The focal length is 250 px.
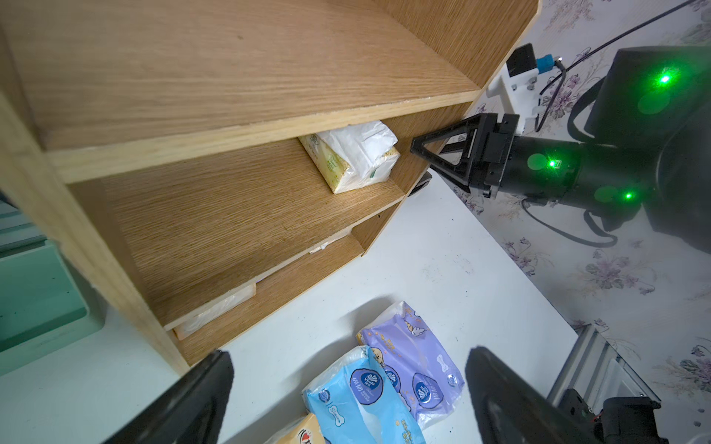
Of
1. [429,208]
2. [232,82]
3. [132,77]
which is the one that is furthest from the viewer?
[429,208]

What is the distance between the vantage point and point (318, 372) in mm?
352

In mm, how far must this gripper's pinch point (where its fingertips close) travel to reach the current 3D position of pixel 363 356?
285

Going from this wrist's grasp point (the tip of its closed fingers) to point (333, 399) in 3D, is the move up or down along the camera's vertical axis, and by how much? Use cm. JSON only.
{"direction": "down", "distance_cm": 15.5}

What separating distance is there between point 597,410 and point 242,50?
768 mm

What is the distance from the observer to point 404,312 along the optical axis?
409 mm

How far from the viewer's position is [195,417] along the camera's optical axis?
74mm

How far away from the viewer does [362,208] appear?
318 millimetres

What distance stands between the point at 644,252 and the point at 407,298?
1.723ft

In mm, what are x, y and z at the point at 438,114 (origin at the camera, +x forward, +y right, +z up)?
(289, 101, 114)

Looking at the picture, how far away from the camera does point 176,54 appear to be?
0.112 meters

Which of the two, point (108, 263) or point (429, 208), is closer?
point (108, 263)

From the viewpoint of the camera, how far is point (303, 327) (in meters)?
0.379

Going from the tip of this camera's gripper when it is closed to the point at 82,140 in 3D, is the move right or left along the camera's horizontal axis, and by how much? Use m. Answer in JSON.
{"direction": "left", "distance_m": 0.081}

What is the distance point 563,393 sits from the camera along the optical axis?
472 mm

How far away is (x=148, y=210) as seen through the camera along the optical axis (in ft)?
0.738

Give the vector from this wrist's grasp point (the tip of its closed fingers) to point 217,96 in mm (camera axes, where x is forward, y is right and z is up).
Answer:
(11, -58, 100)

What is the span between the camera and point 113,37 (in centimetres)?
10.5

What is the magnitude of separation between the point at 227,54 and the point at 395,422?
14.68 inches

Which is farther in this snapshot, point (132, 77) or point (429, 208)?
point (429, 208)

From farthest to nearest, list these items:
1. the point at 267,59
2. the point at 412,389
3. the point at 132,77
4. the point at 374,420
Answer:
the point at 412,389 > the point at 374,420 > the point at 267,59 > the point at 132,77

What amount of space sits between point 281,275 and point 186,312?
20.5cm

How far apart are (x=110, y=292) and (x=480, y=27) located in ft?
1.054

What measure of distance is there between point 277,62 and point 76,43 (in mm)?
81

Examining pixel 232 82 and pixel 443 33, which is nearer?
pixel 232 82

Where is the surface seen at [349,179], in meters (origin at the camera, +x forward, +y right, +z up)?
(0.300, -0.003, 0.045)

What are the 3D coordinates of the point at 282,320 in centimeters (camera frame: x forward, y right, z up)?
(37.3, -10.4, -14.3)
